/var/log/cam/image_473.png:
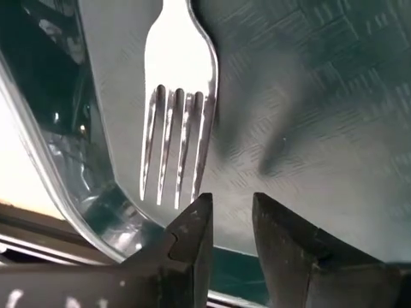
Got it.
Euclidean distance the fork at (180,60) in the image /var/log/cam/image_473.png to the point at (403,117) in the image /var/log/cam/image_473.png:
75 millimetres
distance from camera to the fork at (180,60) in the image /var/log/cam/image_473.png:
93 millimetres
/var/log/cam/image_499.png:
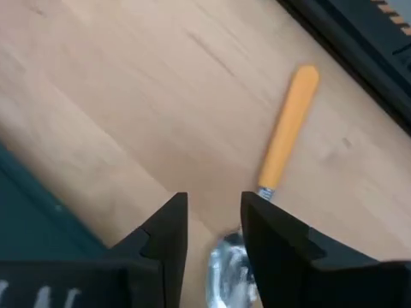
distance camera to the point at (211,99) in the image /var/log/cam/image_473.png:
100 millimetres
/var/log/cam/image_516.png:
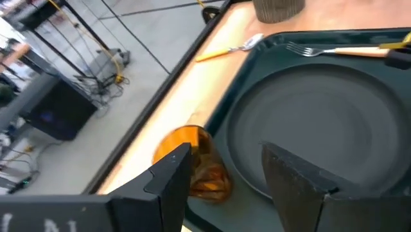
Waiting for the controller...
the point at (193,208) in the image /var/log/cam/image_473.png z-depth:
86 millimetres
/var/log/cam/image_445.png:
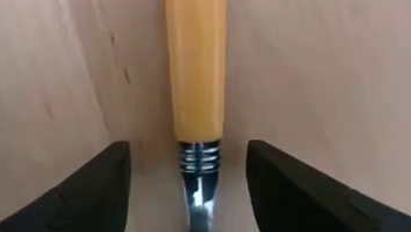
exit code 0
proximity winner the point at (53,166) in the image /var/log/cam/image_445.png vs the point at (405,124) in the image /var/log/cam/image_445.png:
The point at (53,166) in the image /var/log/cam/image_445.png
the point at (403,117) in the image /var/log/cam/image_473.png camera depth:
87 millimetres
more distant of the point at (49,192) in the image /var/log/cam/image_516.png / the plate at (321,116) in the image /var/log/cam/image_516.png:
The point at (49,192) in the image /var/log/cam/image_516.png
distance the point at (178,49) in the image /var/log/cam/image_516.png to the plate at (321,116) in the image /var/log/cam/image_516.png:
2657 millimetres
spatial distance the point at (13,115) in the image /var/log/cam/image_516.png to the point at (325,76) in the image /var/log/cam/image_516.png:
2936 millimetres
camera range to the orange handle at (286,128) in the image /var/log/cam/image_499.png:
208 millimetres
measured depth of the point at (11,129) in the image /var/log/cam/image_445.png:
90 millimetres
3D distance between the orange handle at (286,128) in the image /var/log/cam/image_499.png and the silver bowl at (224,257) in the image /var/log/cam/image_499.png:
105 millimetres
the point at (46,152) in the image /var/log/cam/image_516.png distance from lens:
2586 millimetres
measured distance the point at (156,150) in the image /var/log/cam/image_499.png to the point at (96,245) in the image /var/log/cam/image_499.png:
82 millimetres
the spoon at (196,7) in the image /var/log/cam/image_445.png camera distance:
87 millimetres
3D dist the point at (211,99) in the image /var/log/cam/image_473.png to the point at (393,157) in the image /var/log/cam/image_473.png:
69 millimetres
